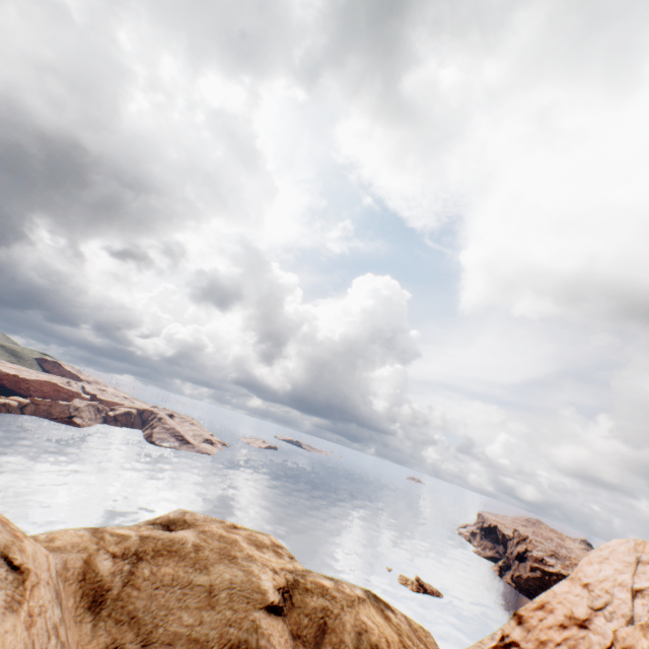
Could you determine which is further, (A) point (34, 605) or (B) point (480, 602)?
(B) point (480, 602)

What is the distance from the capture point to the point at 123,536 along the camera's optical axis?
480cm

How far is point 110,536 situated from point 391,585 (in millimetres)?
90799

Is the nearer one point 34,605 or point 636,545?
point 34,605

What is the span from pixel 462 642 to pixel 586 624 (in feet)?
85.3

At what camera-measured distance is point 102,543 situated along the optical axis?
14.7 feet

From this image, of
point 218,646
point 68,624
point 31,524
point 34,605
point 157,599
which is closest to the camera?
point 34,605

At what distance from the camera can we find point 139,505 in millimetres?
74562

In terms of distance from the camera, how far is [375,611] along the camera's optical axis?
436 cm

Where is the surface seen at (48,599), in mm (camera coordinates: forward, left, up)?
(2705, 2304, -2295)

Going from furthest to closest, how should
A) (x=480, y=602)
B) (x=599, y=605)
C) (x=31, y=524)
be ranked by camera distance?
(x=480, y=602), (x=31, y=524), (x=599, y=605)

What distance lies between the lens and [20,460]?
78938mm

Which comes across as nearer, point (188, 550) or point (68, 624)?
point (68, 624)

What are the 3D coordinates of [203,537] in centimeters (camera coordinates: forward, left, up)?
(513, 192, -338)

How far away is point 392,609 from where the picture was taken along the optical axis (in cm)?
461

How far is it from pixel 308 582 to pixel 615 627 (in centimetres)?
6143

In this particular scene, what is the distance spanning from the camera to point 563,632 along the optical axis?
4509cm

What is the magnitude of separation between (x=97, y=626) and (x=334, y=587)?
2.85 m

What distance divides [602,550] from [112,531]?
70592 millimetres

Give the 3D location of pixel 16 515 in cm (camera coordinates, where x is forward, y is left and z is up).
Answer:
(5606, 5317, -3302)

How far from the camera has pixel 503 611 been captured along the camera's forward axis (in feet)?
255

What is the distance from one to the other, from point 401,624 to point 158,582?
326 cm

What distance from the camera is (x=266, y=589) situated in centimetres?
420
